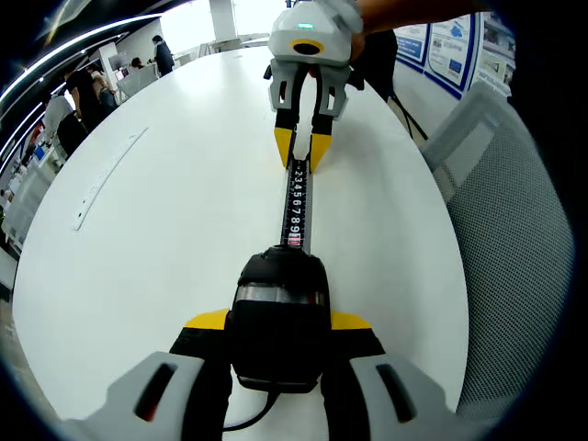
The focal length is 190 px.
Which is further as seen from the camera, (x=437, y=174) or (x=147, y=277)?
(x=437, y=174)

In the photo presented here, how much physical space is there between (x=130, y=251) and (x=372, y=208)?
0.910 ft

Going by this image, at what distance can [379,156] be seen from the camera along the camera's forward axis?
238mm

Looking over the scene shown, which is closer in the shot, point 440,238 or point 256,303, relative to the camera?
point 256,303

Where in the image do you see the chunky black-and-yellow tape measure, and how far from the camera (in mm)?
(280,313), 66 mm

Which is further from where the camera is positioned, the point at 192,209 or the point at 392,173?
the point at 392,173

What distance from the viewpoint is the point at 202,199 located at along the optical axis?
203 millimetres

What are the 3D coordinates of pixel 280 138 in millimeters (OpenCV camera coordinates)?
(-6, -95, 200)

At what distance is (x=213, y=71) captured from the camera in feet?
2.00

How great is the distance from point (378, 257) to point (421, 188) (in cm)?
12.8

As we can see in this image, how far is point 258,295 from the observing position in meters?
0.07

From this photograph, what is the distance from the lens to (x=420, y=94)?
53.80 inches

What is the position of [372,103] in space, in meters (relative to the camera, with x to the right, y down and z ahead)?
(0.196, -0.275, 0.348)

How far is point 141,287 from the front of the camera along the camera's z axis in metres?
0.15

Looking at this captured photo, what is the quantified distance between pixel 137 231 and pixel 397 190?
318 mm

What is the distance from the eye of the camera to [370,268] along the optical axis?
15.7 cm

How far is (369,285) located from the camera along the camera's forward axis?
5.87 inches

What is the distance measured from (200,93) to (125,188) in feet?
1.23
